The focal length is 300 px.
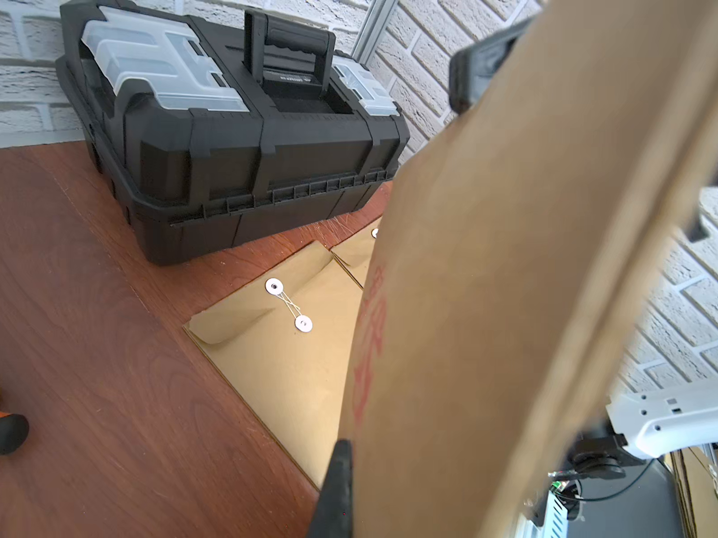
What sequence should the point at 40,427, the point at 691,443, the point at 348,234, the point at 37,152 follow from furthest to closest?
the point at 348,234
the point at 37,152
the point at 691,443
the point at 40,427

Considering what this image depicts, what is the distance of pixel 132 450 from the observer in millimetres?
261

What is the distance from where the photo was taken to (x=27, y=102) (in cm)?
37.1

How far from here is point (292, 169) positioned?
0.360 metres

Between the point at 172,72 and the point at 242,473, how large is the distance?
359mm

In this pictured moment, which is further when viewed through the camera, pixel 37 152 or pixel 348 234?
pixel 348 234

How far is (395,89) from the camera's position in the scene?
2.341ft

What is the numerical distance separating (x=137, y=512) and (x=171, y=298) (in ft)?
0.625

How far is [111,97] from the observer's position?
10.80 inches

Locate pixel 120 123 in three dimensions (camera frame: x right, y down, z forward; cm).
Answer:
(-20.2, -11.5, 25.6)

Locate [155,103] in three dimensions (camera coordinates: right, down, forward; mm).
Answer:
(-166, -126, 248)

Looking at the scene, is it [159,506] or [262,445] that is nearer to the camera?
[159,506]

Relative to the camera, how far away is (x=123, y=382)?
0.284m

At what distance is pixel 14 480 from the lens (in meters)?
0.221

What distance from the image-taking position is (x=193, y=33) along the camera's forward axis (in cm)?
32.4

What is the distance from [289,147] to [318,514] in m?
0.325

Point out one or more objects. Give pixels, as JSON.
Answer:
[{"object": "bag", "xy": [489, 325]}]

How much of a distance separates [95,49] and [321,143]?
20.9 centimetres
